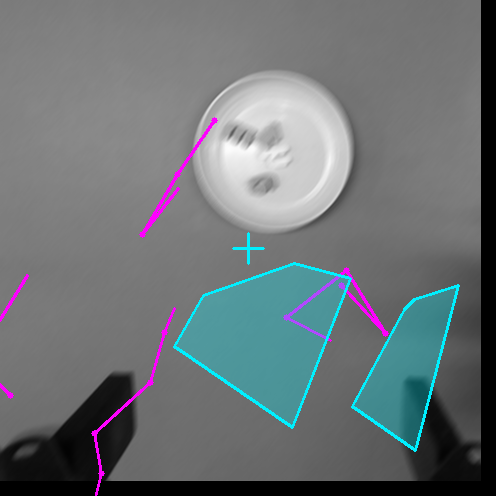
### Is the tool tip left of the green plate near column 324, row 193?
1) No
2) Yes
2

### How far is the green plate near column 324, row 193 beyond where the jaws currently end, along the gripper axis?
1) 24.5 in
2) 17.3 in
2

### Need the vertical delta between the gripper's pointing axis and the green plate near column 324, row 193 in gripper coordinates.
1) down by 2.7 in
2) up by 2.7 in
2

